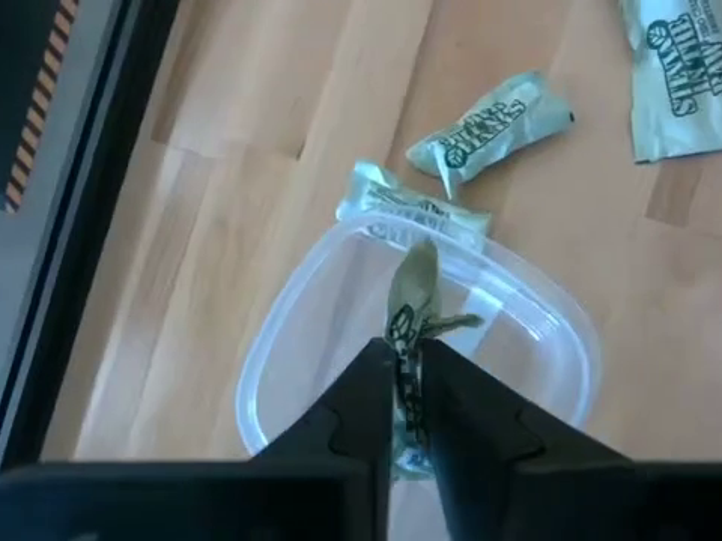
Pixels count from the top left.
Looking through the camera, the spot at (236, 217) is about 9 inches away.
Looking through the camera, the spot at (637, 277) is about 6 inches away.
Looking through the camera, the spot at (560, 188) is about 7 inches away.
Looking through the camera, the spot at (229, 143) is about 9 inches away.
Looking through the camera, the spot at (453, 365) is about 4 inches away.
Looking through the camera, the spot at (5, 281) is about 64 inches away.
